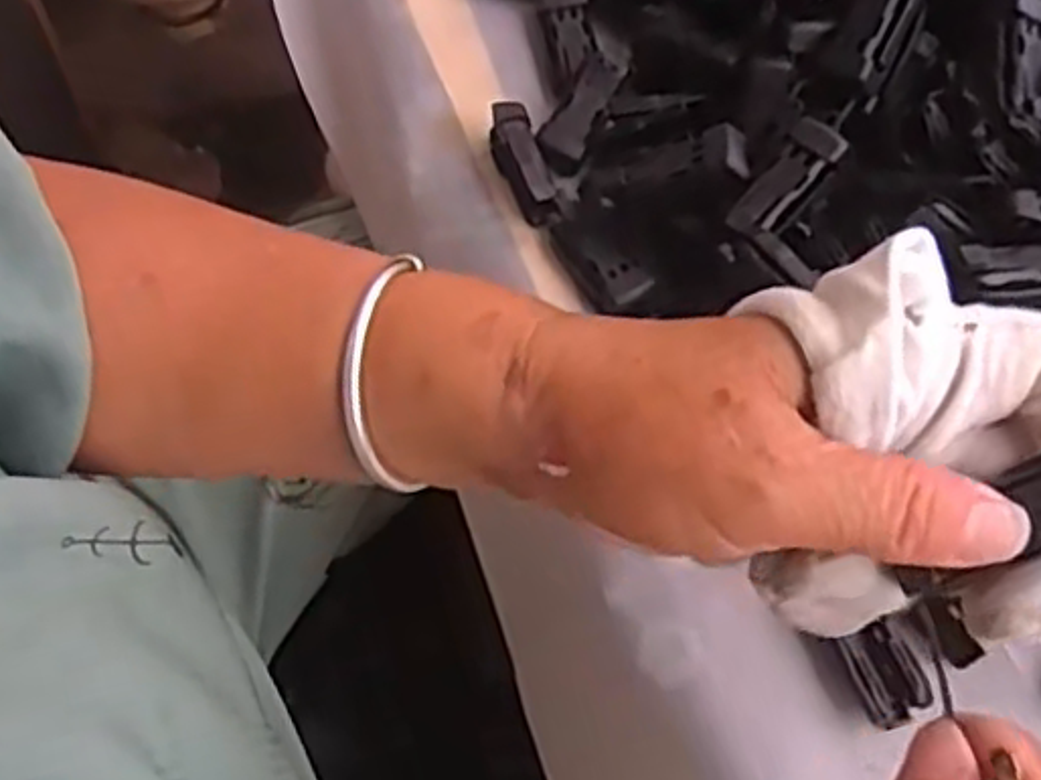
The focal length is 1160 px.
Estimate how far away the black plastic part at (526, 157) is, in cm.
44.0
